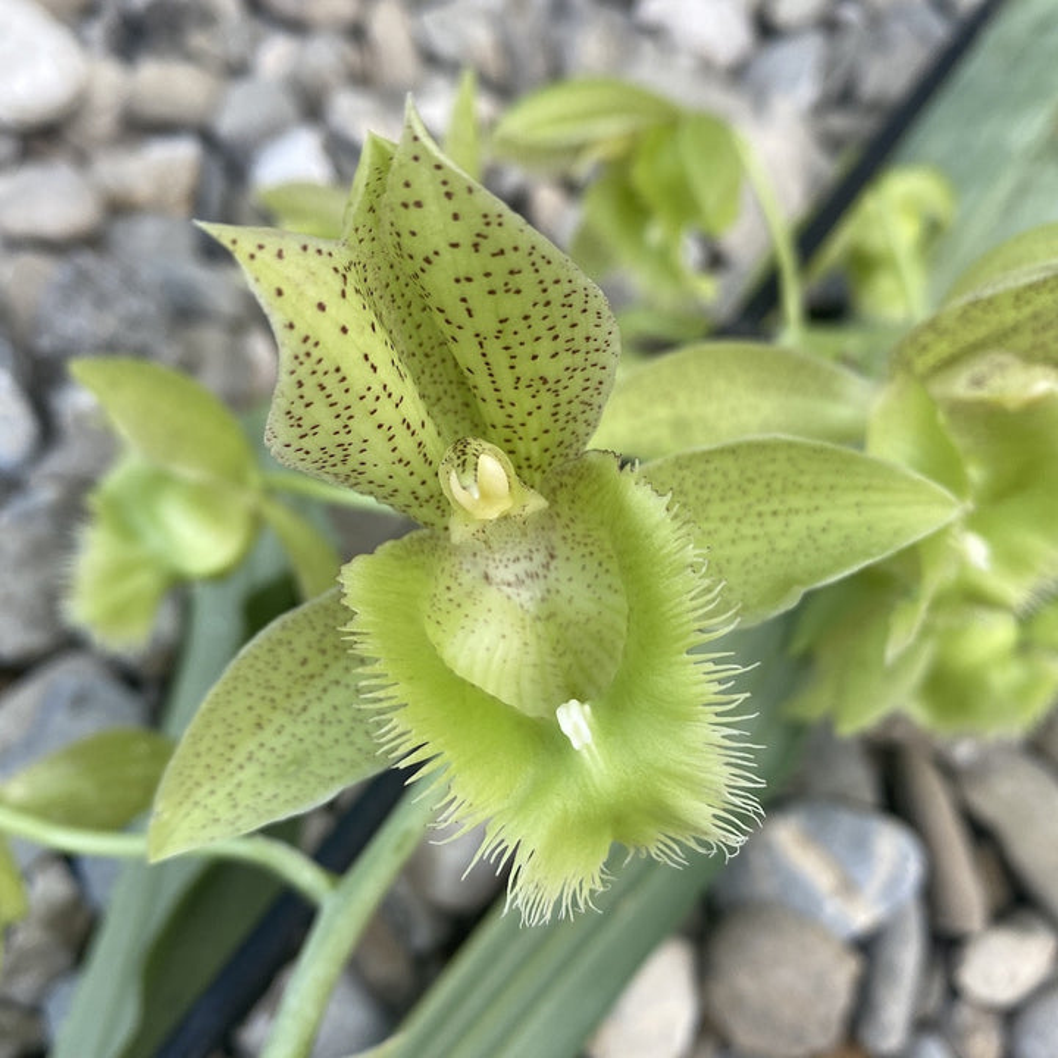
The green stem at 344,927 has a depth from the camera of 152 mm.
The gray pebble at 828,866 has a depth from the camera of 229 mm.
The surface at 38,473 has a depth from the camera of 234 mm.
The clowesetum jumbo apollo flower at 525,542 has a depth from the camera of 143 mm.
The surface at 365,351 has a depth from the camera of 128 mm.
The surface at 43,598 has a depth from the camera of 228 mm.
